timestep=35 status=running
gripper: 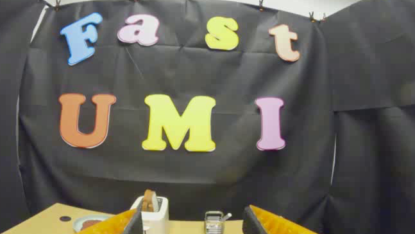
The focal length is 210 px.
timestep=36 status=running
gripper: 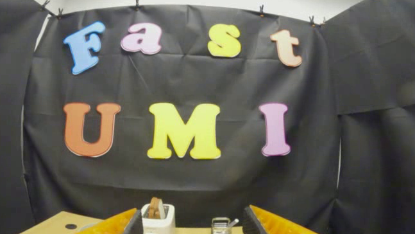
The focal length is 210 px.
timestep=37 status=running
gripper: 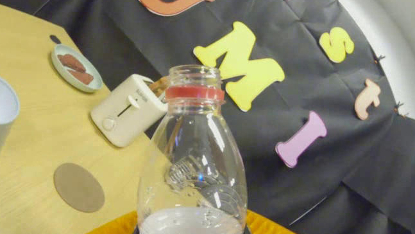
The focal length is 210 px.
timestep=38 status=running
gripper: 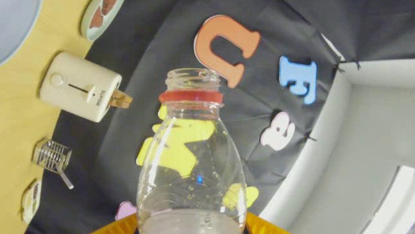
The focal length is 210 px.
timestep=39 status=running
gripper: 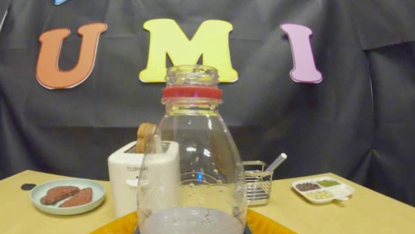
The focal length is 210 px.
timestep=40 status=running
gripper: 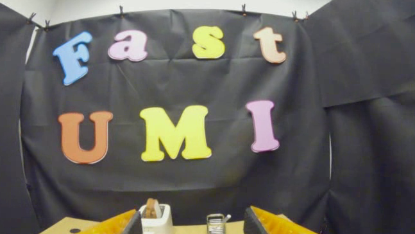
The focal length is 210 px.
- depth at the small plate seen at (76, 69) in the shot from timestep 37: 0.56 m
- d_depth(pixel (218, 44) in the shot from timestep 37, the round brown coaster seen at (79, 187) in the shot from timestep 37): 0.55 m
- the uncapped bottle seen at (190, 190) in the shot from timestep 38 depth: 0.09 m
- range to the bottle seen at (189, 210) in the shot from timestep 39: 0.09 m
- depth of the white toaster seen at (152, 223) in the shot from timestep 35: 0.56 m
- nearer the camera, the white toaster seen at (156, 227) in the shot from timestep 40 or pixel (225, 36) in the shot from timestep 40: the white toaster seen at (156, 227) in the shot from timestep 40
